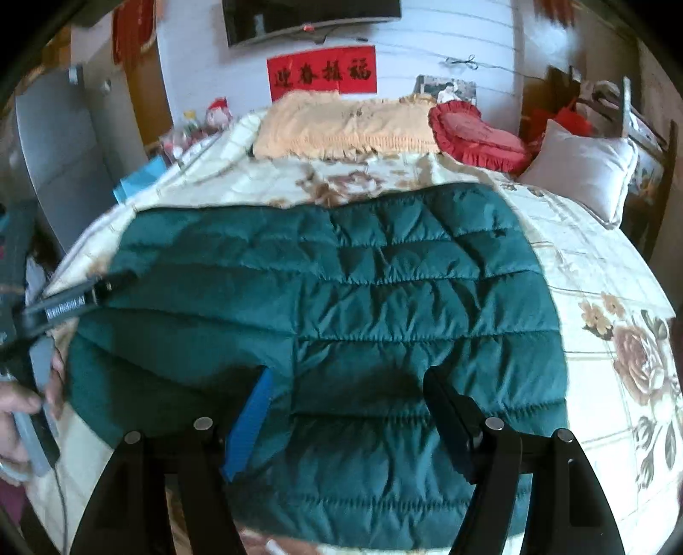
**Give me the range from the camera to the spot at pixel (565, 249). (Unit: cm) Return JSON.**
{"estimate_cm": 30.2}

**What is the Euclidean distance between the spot at pixel (480, 102) and the spot at pixel (565, 249) (cm)? Return JSON.**
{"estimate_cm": 90.9}

**please estimate depth for the spot at pixel (441, 145)
(Unit: cm) Return JSON.**
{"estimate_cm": 69.9}

**What's the depth to the spot at pixel (413, 191) (cm)? Return JSON.**
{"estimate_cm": 21.8}

**How far does the spot at pixel (490, 310) sit from the spot at pixel (355, 100) (cm)? Return JSON.**
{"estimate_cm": 109.6}

**Identify whichever of the spot at pixel (355, 100) and the spot at pixel (490, 310) lies farther from the camera. Return JSON.**
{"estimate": "spot at pixel (355, 100)"}

